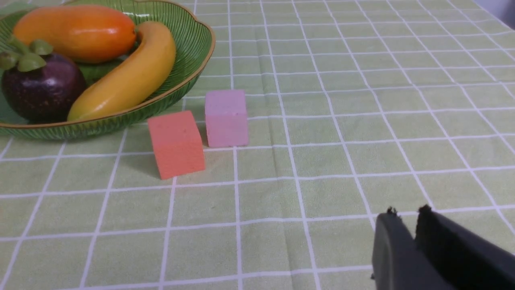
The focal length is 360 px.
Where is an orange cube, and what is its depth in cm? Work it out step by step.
Pixel: (176, 138)
Endpoints: (169, 114), (184, 174)
Span in the image = √((184 − 169)² + (174 − 114)²) = 62 px
True span ≈ 4.9 cm
Distance from the camera = focal length × true span / span in the image = 360 × 4.9 / 62 = 28.5 cm
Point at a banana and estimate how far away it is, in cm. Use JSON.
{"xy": [136, 77], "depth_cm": 33.7}
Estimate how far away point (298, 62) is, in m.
0.418
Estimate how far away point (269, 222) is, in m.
0.257
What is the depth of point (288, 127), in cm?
33.3
